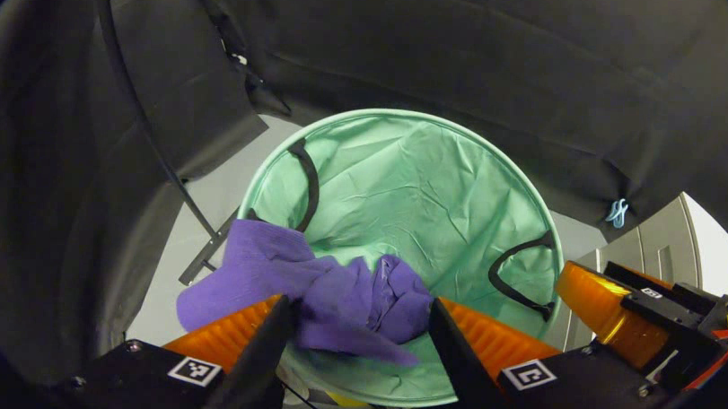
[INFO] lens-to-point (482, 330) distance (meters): 0.110
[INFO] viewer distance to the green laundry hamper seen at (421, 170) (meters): 0.393
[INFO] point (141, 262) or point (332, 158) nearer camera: point (332, 158)
